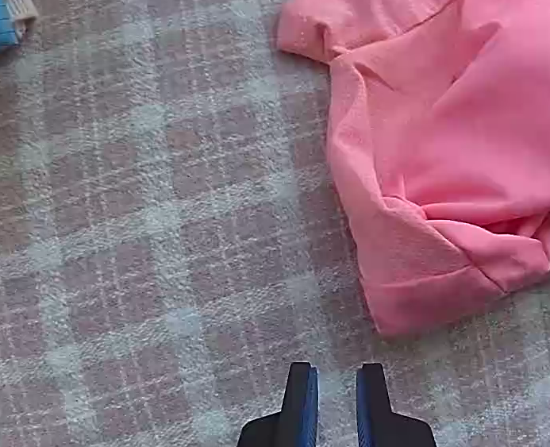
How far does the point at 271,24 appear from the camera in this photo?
18.8 centimetres

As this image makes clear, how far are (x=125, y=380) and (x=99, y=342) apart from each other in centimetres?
1.6

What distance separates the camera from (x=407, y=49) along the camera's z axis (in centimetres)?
18.2

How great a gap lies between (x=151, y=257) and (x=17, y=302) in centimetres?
5.4

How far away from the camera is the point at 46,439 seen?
0.498ft

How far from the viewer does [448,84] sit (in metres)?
0.178

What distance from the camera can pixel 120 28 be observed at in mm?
180

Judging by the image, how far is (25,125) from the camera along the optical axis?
169 mm

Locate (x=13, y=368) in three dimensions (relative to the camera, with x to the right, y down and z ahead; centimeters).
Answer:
(-9.7, 5.1, 15.5)

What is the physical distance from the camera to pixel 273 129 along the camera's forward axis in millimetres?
180

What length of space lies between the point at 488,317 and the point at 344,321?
62mm

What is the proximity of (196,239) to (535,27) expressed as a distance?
0.526 ft

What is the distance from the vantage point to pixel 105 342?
161 millimetres

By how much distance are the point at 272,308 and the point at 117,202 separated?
6.7 cm

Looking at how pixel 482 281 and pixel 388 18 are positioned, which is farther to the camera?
pixel 388 18

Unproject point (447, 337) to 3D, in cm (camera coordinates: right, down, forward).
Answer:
(6.6, 4.4, 17.7)

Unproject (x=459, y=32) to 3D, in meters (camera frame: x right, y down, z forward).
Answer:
(0.074, -0.080, 0.180)

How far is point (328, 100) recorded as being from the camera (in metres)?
0.185

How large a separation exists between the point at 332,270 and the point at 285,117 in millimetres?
60

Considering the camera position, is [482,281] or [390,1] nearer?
[482,281]
